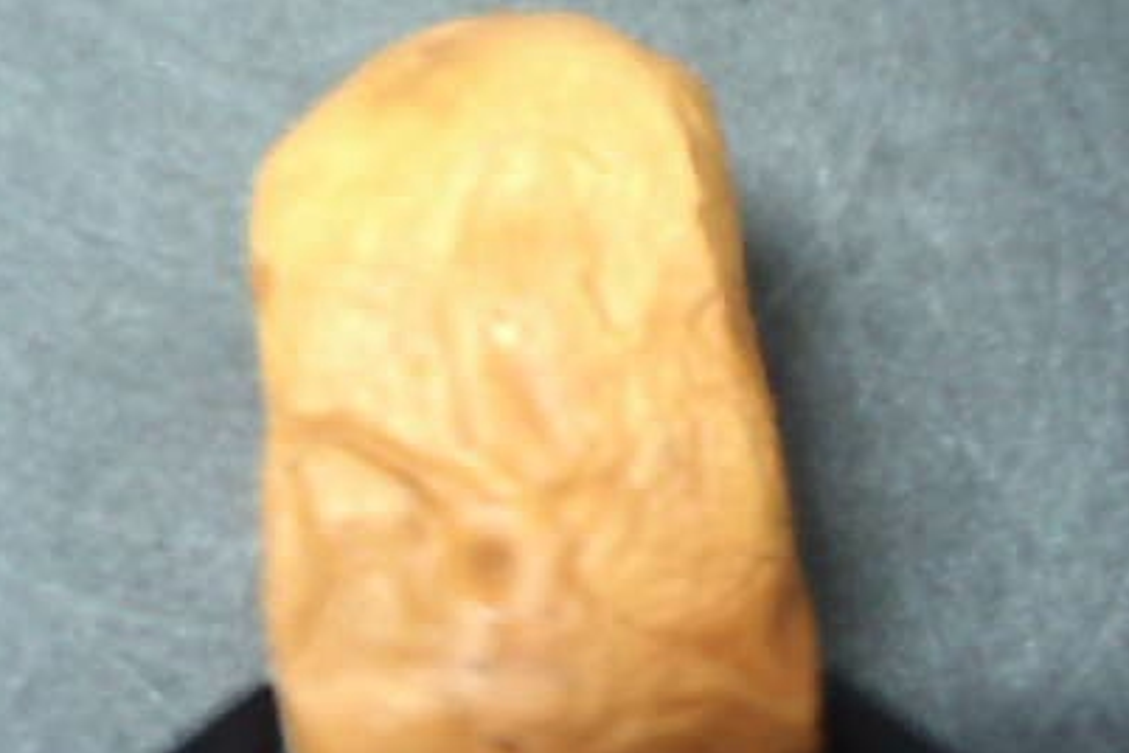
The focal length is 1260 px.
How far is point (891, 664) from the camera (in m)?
0.148
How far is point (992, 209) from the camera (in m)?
0.159
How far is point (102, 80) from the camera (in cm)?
15.9
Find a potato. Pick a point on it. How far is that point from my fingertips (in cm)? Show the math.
Where the fingertips would meet: pixel (554, 721), depth ≈ 12.3 cm
Potato: pixel (543, 625), depth ≈ 9.6 cm
Forward = object depth − fingertip depth = 9.6 − 12.3 = -2.7 cm
Right of the fingertips ≈ -0.1 cm
Down from the fingertips ≈ -1.4 cm
Distance = √(forward² + right² + down²) = √((-2.7)² + (-0.1)² + (-1.4)²) = 3.0 cm
